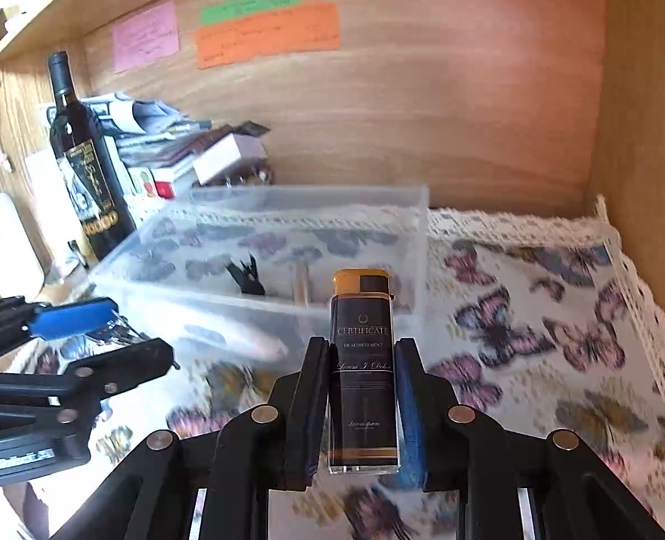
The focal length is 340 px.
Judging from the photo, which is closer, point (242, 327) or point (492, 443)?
point (492, 443)

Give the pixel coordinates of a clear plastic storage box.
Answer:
[279, 254]

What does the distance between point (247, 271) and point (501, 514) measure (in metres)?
0.291

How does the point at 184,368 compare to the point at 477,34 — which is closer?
the point at 184,368

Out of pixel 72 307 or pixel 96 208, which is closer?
pixel 72 307

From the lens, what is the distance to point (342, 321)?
123 mm

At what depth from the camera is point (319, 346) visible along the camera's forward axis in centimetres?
11.2

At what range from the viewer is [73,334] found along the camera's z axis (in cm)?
15.4

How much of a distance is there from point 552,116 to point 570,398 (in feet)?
1.035

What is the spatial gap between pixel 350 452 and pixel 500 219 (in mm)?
316

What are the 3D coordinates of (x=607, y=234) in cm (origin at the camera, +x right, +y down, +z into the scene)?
(27.2, -3.5, 26.0)

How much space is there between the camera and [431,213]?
1.190 feet

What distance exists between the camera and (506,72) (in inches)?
11.93

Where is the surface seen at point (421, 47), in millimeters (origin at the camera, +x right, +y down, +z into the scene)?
(95, -249, 318)

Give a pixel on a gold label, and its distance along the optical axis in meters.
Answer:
(83, 164), 0.320 meters

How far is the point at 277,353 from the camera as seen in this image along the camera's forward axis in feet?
0.747

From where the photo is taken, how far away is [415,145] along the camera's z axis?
0.391 m

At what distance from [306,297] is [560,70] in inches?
14.61

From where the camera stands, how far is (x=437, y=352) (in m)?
0.233

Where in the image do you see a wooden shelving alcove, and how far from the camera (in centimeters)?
(424, 81), 34.1 centimeters
